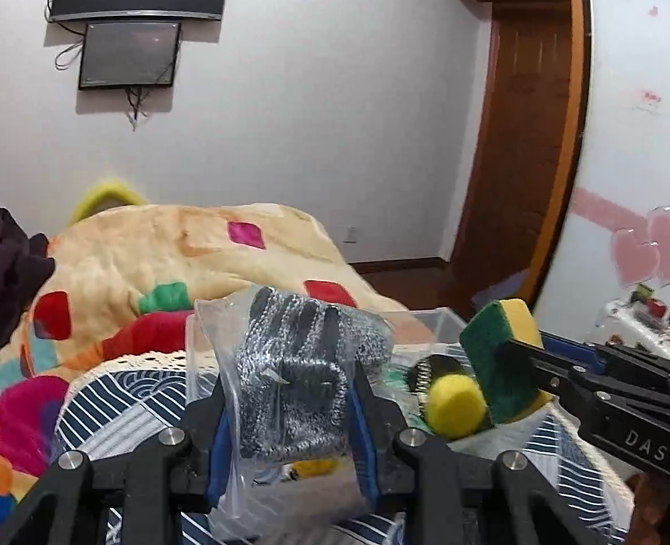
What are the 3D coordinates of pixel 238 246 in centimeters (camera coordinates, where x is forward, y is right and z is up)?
(71.3, -20.3, 5.7)

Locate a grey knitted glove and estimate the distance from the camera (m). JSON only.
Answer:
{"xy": [293, 365], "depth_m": 0.110}

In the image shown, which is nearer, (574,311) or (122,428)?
(122,428)

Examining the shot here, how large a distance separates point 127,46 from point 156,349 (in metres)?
1.22

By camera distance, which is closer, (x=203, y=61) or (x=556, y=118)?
(x=203, y=61)

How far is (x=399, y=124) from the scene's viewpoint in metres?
1.85

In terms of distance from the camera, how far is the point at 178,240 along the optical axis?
674 mm

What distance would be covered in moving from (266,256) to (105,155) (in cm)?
100.1

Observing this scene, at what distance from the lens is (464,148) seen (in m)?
2.20

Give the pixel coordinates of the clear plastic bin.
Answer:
(434,324)

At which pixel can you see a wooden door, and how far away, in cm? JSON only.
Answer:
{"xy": [518, 145], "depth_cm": 184.2}

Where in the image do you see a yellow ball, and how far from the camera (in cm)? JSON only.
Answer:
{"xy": [453, 408], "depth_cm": 22.3}

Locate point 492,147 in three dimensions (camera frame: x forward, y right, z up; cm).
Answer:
(202.0, 106.0, 82.4)

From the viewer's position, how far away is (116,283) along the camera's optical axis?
538 millimetres

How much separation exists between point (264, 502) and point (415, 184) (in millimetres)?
2144

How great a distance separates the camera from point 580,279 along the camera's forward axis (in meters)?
1.09

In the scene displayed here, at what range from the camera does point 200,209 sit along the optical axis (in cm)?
79.2

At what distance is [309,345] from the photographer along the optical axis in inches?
4.55

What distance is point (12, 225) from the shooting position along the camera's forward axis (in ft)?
1.66

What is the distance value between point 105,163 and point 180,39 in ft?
2.01
